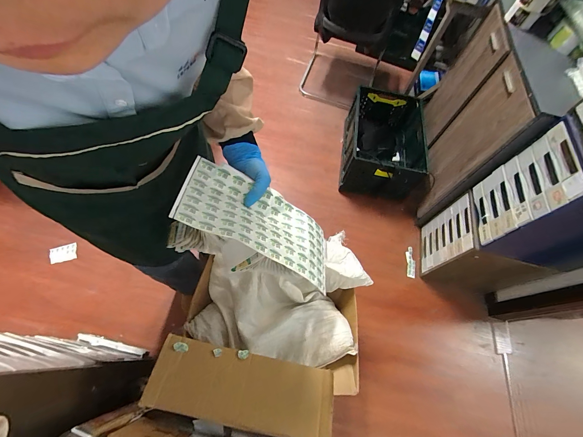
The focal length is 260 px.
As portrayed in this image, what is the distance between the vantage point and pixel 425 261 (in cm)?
133.1

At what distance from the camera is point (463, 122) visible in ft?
4.073

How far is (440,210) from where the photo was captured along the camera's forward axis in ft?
4.262

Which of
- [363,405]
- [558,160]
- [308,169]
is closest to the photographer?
[558,160]

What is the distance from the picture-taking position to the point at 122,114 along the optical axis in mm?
274

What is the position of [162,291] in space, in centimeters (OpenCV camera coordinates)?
(-57.2, 32.3, 116.1)

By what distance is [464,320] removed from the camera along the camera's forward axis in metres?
1.305

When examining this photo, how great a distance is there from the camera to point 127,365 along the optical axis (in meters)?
0.793

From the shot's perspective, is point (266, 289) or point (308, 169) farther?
point (308, 169)

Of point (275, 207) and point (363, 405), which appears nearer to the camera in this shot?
point (275, 207)

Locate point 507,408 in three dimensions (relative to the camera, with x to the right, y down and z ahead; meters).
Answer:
(0.897, 0.787, 1.088)

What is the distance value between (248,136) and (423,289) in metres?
1.220

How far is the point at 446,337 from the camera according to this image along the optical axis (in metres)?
1.200

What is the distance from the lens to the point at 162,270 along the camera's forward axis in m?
0.839

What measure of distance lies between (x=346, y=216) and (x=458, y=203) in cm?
54.7

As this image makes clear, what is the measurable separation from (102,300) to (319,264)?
1.069 m

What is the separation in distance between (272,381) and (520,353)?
1179 mm

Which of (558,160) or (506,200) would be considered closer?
(558,160)

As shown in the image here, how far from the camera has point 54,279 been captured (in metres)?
1.114

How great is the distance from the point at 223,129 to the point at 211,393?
0.568m

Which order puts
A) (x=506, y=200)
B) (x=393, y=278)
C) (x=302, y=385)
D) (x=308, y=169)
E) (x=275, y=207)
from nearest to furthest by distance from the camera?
(x=275, y=207) < (x=302, y=385) < (x=506, y=200) < (x=393, y=278) < (x=308, y=169)

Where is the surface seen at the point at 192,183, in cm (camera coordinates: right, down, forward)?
(-14.8, -5.3, 39.2)

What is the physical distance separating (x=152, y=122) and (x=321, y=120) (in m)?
1.629
